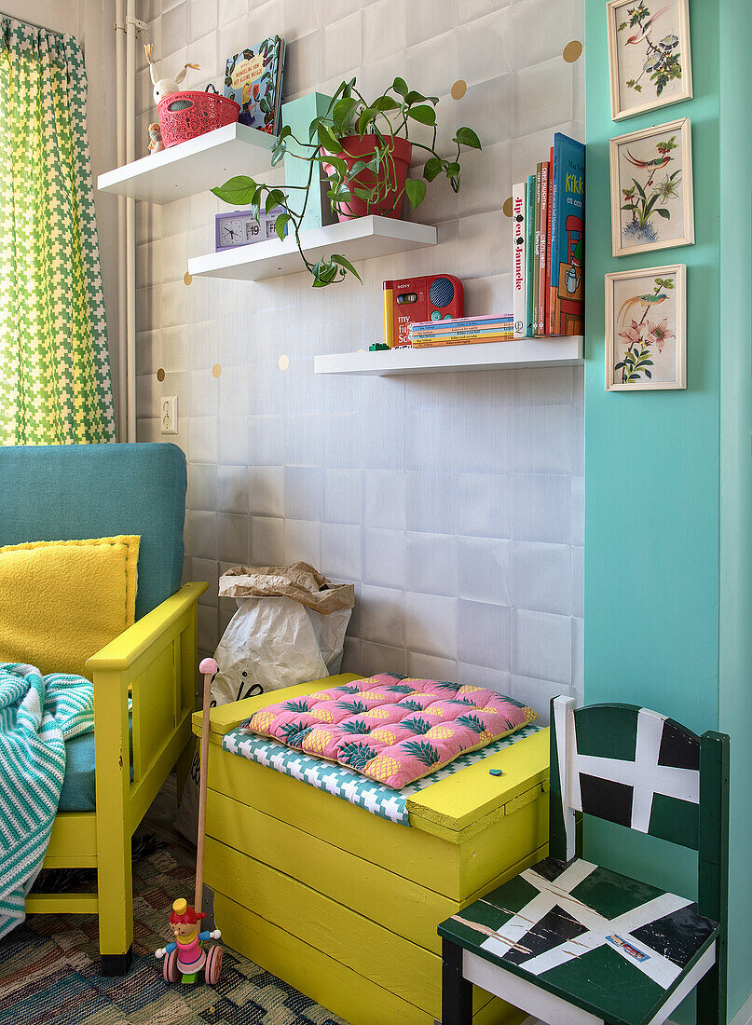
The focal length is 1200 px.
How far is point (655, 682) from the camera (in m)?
1.825
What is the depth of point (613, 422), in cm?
184.4
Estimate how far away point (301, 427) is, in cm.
252.7
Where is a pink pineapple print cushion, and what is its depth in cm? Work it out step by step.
Location: (392, 724)
Endpoints: (247, 728), (536, 717)
Span in the image = sqrt((536 - 247)^2 + (728 - 717)^2) = 289 px
Real span ≈ 47.7 cm
Depth = focal length * real span / span in the image = 1200 * 47.7 / 289 = 198.1 cm
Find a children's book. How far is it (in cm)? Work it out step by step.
Location: (567, 237)
Endpoints: (567, 136), (567, 334)
Span in the image = 334 - 136 = 198 px
Real span ≈ 30.1 cm
Depth = focal length * real span / span in the image = 1200 * 30.1 / 198 = 182.4 cm
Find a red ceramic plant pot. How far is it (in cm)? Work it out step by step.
Location: (371, 180)
Endpoints: (367, 215), (377, 135)
Span in the image = sqrt((377 - 367)^2 + (215 - 135)^2) = 81 px
Real span ≈ 14.4 cm
Depth = focal length * real span / span in the image = 1200 * 14.4 / 81 = 213.3 cm
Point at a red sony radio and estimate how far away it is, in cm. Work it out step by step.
Location: (420, 304)
Endpoints: (384, 321), (461, 283)
Span in the image = sqrt((461 - 384)^2 + (321 - 283)^2) = 86 px
Real span ≈ 15.3 cm
Depth = focal length * real span / span in the image = 1200 * 15.3 / 86 = 213.5 cm
